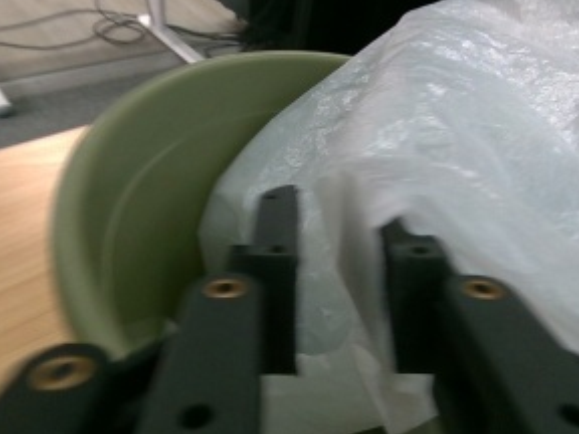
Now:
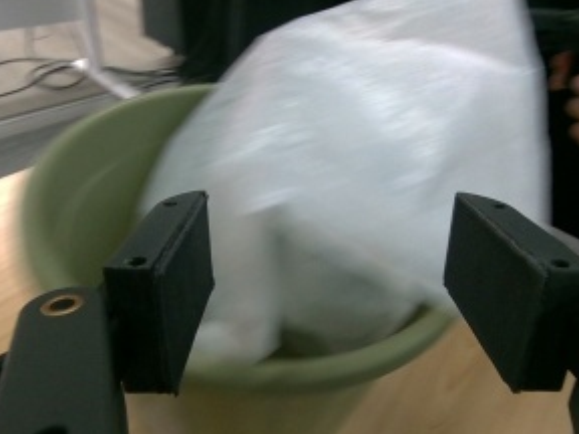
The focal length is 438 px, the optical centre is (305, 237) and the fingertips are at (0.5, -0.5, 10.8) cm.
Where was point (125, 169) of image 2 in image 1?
[194, 145]
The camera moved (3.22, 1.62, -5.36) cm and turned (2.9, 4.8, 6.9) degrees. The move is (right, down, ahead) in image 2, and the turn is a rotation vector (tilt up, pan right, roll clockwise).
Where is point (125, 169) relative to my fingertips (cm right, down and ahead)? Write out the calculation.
Match in image 1: (194, 145)
Lens distortion: small
With the camera's turn undone = (194, 145) rotated by (-2.9, -4.8, -6.9) degrees = (146, 182)
Disparity in x = 146 - 125 = 21 px
Pixels from centre = 146 - 305 = -159 px
Depth = (focal length * move right - pixels from centre * move ahead) / disparity = (438 * 3.22 - (-159) * (-5.36)) / 21 = (1410.36 - 852.24) / 21 = 558.12 / 21 = 26.6 cm
Right of the camera = (x - centre x) * depth / focal length = (125 - 305) * 26.6 / 438 = -10.9 cm
Down from the camera = (y - centre y) * depth / focal length = (169 - 237) * 26.6 / 438 = -4.1 cm
From the fingertips = (right, down, depth) - fingertips = (-10.9, -4.1, 26.6) - (0.5, -0.5, 10.8) = (-11.4, -3.6, 15.8) cm
If I closed now, would that point be between the fingertips? no
